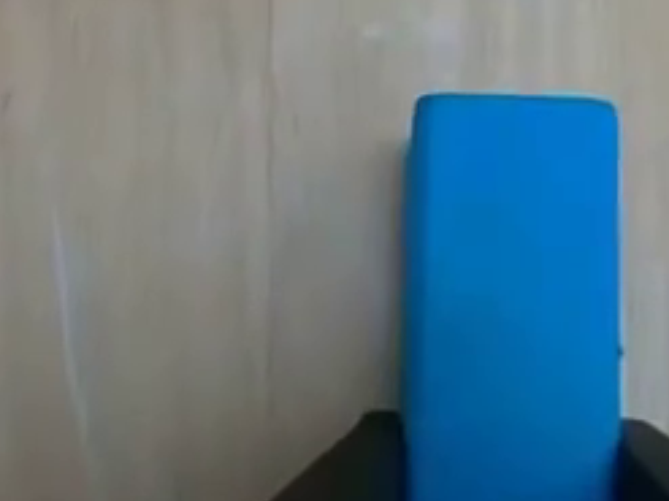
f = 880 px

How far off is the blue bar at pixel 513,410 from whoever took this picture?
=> 8.6 centimeters.
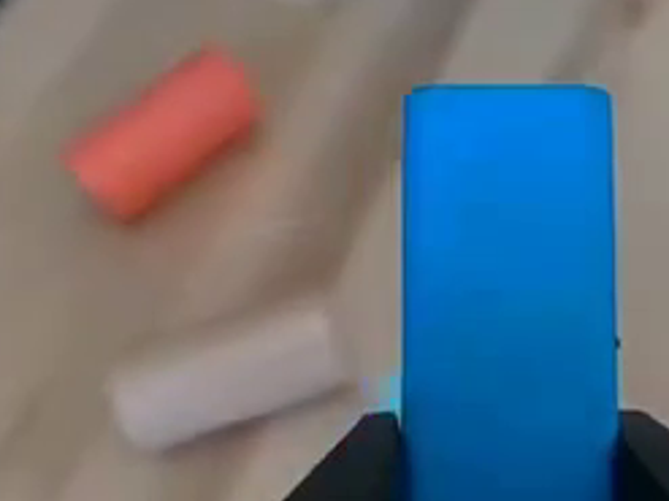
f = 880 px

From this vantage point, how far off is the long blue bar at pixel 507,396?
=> 9.3 centimeters.
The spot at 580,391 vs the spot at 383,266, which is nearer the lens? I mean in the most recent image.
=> The spot at 580,391.
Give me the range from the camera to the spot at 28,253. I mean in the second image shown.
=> 29.9 centimeters.
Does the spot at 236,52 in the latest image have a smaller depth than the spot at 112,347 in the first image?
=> Nope.
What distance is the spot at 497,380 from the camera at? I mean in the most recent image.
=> 9.4 centimeters.
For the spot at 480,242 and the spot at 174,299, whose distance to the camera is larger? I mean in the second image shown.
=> The spot at 174,299.
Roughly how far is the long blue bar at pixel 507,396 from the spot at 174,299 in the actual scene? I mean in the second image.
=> 19.6 centimeters.
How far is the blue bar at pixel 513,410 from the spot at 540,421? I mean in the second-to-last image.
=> 0.3 centimeters.
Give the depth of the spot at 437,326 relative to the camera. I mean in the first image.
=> 8.8 centimeters.
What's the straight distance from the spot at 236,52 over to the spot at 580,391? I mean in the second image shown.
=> 25.6 centimeters.
